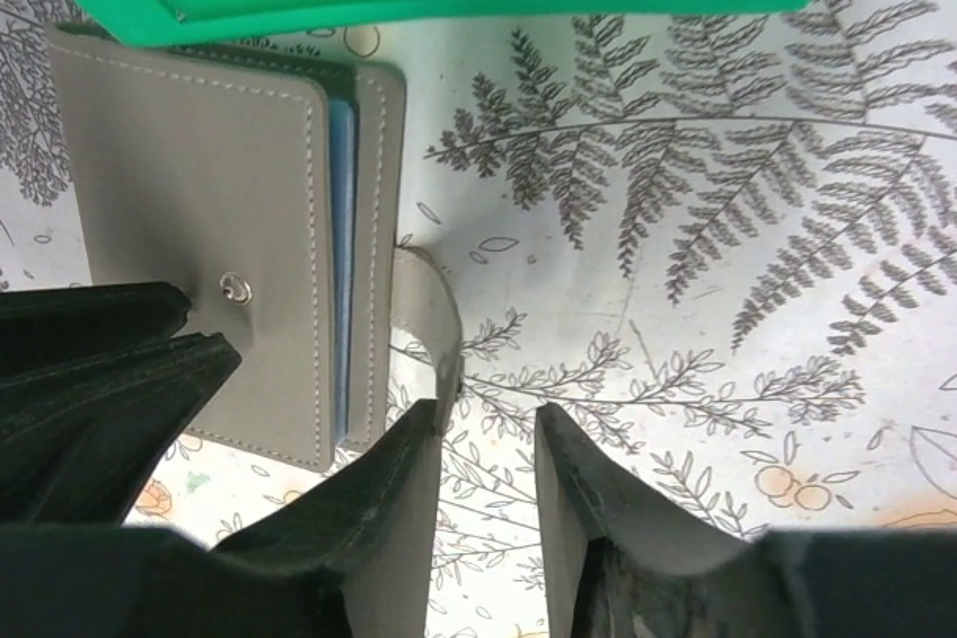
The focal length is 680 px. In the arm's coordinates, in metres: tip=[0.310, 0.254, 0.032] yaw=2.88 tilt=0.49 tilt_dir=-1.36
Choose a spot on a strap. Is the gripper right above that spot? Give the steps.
Strap: pixel (426, 315)
Spot straight below the gripper: (513, 361)
Error right in the image ~ -0.022 m
Error up in the image ~ 0.012 m
Image right, in the arm's axes = (cos(yaw), sin(yaw)) = (cos(2.88), sin(2.88)) = (-0.966, 0.259)
Image up, in the arm's axes = (-sin(yaw), cos(yaw)) = (-0.259, -0.966)
Move = error right * image right + error up * image up = -0.022 * (-0.966, 0.259) + 0.012 * (-0.259, -0.966) = (0.018, -0.017) m
Goal = tip + move = (0.310, 0.254) + (0.018, -0.017) = (0.328, 0.237) m
Distance to move = sqrt(0.018**2 + (-0.017)**2) = 0.025 m
Lined up (within 0.02 m)? 0.025 >= 0.02, so no
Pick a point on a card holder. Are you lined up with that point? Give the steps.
Card holder: pixel (208, 146)
Spot straight below the gripper: (513, 361)
Error right in the image ~ -0.064 m
Error up in the image ~ 0.055 m
Image right, in the arm's axes = (cos(yaw), sin(yaw)) = (cos(2.88), sin(2.88)) = (-0.966, 0.259)
Image up, in the arm's axes = (-sin(yaw), cos(yaw)) = (-0.259, -0.966)
Move = error right * image right + error up * image up = -0.064 * (-0.966, 0.259) + 0.055 * (-0.259, -0.966) = (0.048, -0.070) m
Goal = tip + move = (0.310, 0.254) + (0.048, -0.070) = (0.358, 0.184) m
Distance to move = sqrt(0.048**2 + (-0.070)**2) = 0.085 m
Lined up (within 0.02 m)? 0.085 >= 0.02, so no
